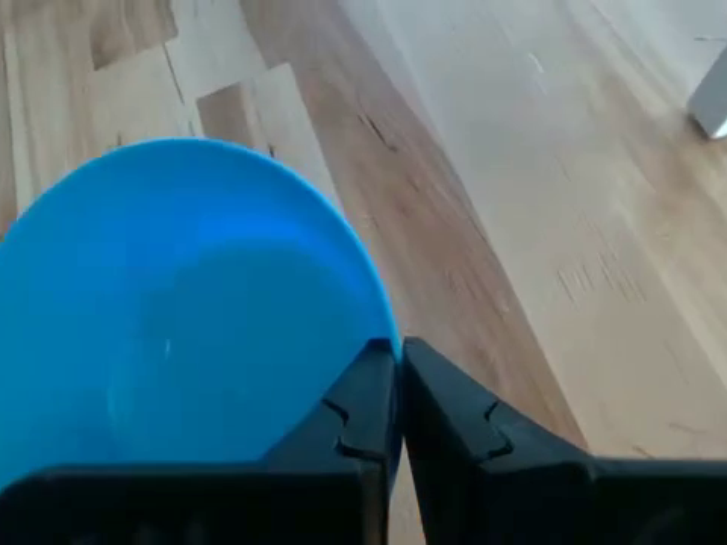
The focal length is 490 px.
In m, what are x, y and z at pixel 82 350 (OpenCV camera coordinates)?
(-0.078, 0.022, 0.136)

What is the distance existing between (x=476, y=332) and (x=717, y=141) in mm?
105

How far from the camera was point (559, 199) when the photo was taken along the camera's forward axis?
172mm

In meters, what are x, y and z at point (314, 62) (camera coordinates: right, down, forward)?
(-0.021, -0.088, 0.210)

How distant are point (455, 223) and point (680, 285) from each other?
73 mm

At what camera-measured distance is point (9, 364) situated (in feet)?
0.401

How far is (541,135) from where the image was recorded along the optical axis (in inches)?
7.15

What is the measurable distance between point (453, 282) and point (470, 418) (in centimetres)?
10.0

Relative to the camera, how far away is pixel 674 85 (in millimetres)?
180

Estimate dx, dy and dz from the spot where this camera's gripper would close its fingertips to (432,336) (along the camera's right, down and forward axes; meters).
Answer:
(0.014, 0.002, 0.054)

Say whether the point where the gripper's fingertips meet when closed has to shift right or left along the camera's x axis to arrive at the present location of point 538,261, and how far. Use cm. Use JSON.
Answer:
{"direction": "right", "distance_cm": 4.9}

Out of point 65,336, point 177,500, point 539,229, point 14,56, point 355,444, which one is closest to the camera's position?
point 177,500

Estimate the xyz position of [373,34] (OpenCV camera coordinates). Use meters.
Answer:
(0.004, -0.100, 0.210)

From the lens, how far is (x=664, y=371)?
149 mm

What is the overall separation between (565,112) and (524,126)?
0.015 meters

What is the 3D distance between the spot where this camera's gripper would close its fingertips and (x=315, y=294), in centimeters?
3.8

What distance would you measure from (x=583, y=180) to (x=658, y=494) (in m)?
0.155

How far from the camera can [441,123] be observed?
7.48 inches

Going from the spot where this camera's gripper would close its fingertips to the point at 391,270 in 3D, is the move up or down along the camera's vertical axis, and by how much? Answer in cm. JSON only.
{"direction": "up", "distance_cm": 2.0}

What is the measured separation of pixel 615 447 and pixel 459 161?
10.6 centimetres

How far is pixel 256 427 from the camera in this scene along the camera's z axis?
0.134 meters

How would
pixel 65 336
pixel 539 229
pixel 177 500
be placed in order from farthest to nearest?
pixel 539 229 > pixel 65 336 > pixel 177 500

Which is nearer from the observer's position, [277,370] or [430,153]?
[277,370]

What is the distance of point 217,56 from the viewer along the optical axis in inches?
8.66

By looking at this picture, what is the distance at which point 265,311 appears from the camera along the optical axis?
14.0 centimetres

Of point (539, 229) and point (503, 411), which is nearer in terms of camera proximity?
point (503, 411)

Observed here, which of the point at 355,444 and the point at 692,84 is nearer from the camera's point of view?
the point at 355,444
